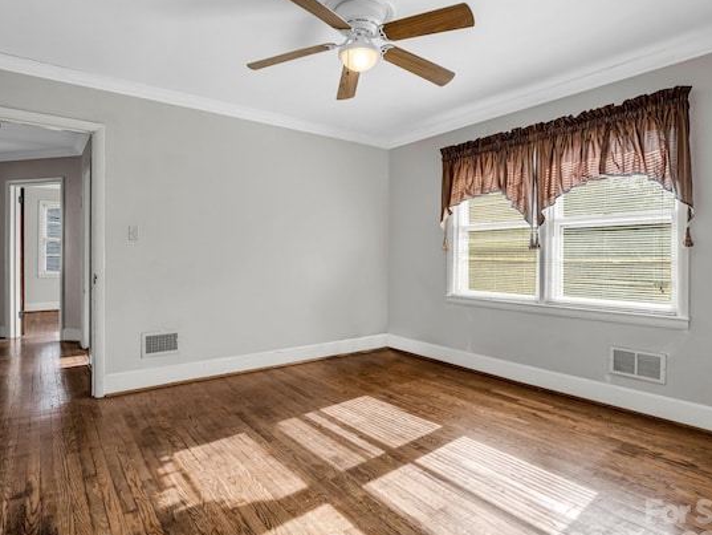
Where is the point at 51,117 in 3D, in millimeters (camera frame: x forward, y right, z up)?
(3310, -2356, 1160)

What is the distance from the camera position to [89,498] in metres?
2.12

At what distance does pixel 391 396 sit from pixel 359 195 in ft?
8.13

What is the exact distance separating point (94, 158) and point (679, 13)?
14.0ft

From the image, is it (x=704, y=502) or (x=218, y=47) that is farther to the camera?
(x=218, y=47)

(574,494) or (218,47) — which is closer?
(574,494)

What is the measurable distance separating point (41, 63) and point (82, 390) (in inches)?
105

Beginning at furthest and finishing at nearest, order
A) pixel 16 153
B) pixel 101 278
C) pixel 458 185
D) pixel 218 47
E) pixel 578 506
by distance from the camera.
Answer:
pixel 16 153 > pixel 458 185 > pixel 101 278 > pixel 218 47 > pixel 578 506

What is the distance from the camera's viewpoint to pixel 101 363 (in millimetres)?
3569

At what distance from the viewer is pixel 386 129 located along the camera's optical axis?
497 cm

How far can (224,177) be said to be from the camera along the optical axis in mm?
4155

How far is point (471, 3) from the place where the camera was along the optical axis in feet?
8.04

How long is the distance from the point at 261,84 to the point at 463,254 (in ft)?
8.53

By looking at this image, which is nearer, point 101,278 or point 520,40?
point 520,40

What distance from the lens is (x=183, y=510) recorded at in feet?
6.67

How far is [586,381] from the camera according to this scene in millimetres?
3472

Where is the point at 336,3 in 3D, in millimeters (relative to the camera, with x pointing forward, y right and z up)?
(2426, -114, 1509)

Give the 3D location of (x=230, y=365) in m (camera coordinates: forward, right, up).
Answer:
(4.24, -1.23, -0.96)

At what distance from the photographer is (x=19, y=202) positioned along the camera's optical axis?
6.28 m

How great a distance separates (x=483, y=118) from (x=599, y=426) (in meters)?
2.88

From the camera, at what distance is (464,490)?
86.5 inches

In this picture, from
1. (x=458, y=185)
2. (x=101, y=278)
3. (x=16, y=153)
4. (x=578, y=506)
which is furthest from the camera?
(x=16, y=153)

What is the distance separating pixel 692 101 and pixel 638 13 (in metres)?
0.79
